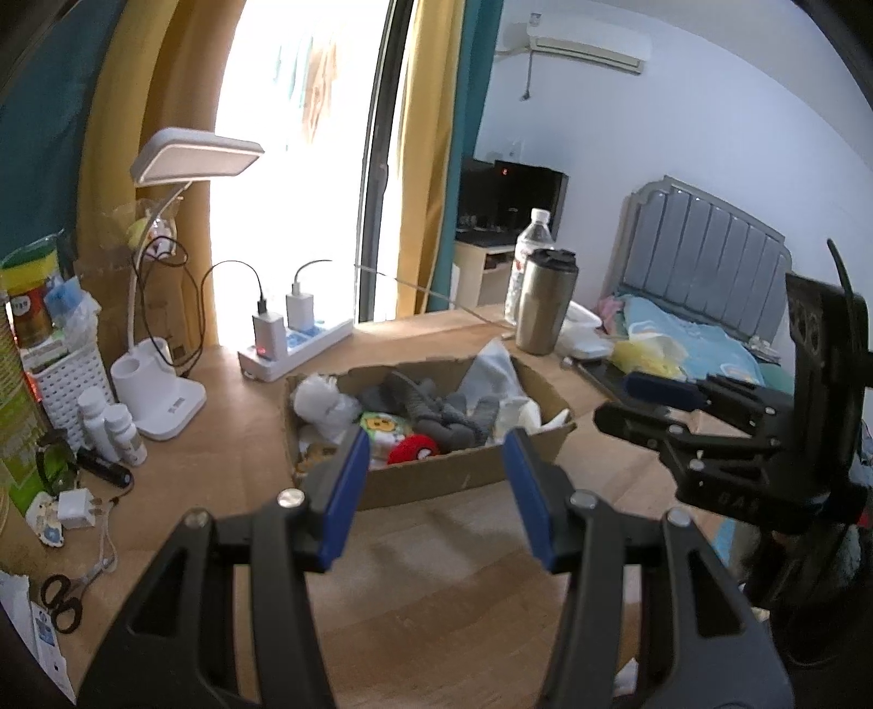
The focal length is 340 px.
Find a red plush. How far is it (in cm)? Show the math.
Position in the image: (415, 450)
Opposite edges: (388, 453), (435, 442)
Span in pixels = √((435 − 388)² + (453 − 442)²) = 48 px
Actual span ≈ 4.1 cm
Depth = focal length × actual span ÷ span in pixels = 340 × 4.1 ÷ 48 = 29.0 cm
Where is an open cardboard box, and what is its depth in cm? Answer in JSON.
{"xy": [437, 482], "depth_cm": 26.6}
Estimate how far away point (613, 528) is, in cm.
6.5
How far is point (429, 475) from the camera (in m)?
0.254
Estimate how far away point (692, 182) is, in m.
1.491
